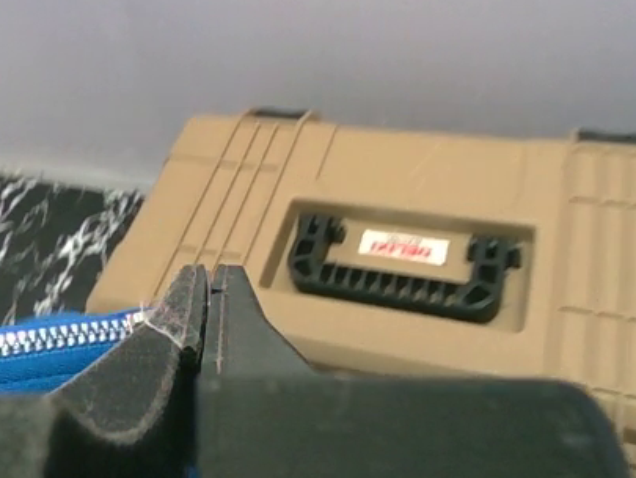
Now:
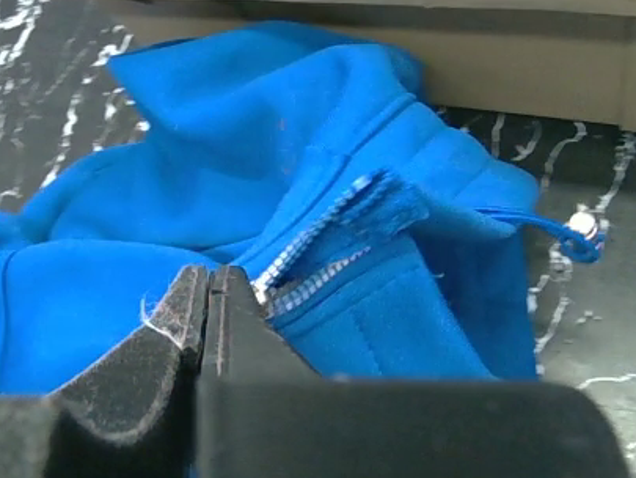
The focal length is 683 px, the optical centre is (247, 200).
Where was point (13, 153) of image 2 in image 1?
hidden
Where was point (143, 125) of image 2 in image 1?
hidden
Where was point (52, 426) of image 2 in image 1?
on the gripper
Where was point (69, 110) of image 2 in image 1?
hidden
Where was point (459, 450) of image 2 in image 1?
on the gripper
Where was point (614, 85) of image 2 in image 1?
out of view
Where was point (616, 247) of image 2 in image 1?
out of view
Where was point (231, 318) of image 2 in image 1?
on the gripper
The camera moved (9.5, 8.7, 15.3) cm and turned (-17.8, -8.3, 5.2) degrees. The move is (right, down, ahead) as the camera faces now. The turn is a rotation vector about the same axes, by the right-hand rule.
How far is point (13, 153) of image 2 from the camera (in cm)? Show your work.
Match in image 1: hidden, so can't triangulate
Depth by eye ≈ 57.9 cm
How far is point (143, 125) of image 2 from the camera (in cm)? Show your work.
Match in image 1: hidden, so can't triangulate
Depth by eye ≈ 52.9 cm
